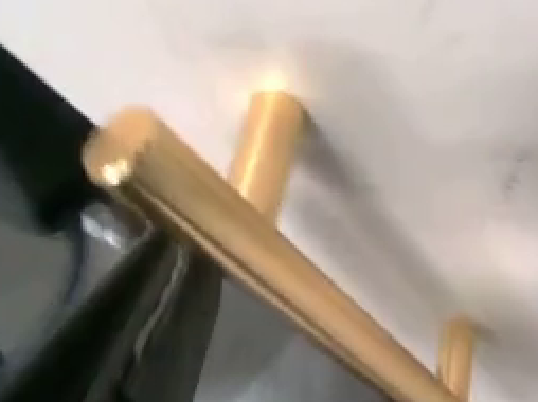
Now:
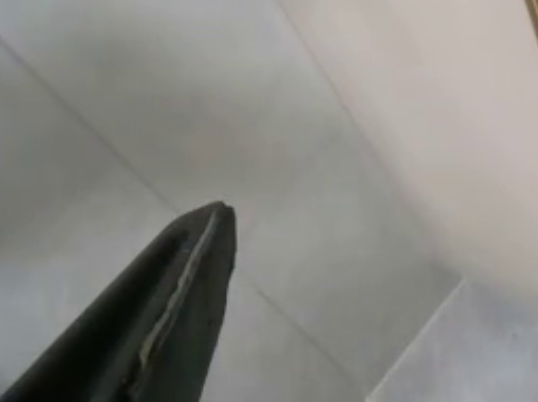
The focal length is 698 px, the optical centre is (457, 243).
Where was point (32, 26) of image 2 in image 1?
out of view
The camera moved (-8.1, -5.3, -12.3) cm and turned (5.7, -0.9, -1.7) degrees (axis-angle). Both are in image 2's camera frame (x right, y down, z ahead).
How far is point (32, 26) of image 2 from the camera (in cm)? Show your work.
Match in image 1: out of view, so can't triangulate
Depth: about 56.0 cm
